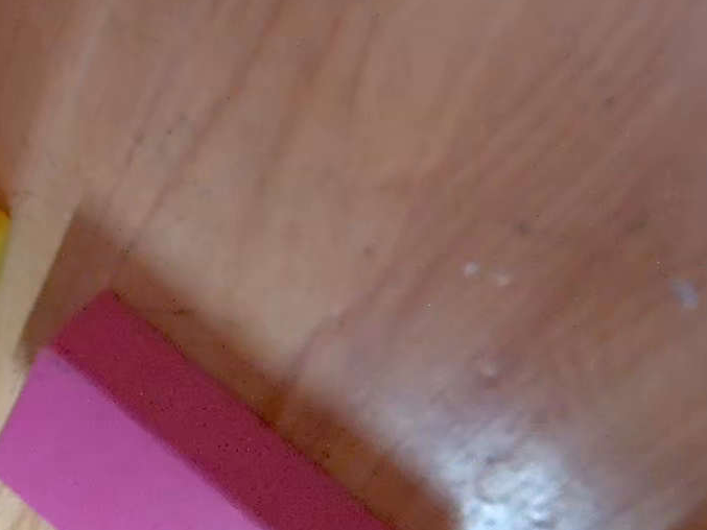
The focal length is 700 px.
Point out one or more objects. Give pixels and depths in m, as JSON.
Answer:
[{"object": "magenta block", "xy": [221, 521], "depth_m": 0.084}]

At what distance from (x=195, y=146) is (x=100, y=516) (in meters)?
0.048

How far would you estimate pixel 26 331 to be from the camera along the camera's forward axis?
0.329 feet

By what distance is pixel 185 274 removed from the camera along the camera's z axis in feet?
0.294

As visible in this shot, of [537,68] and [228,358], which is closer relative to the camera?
[537,68]

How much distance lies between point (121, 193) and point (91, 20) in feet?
0.064

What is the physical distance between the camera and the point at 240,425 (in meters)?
0.091

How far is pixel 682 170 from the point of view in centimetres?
7.3

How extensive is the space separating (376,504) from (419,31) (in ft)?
0.184

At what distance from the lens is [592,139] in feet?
0.242

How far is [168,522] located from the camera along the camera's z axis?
8.6cm

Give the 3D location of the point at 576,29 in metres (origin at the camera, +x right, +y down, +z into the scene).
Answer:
(0.019, -0.019, 0.071)

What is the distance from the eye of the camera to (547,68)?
0.237 feet

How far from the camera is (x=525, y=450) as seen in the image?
88 millimetres

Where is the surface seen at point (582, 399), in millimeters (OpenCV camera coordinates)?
(24, 14, 84)

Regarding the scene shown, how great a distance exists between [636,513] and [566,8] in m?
0.052
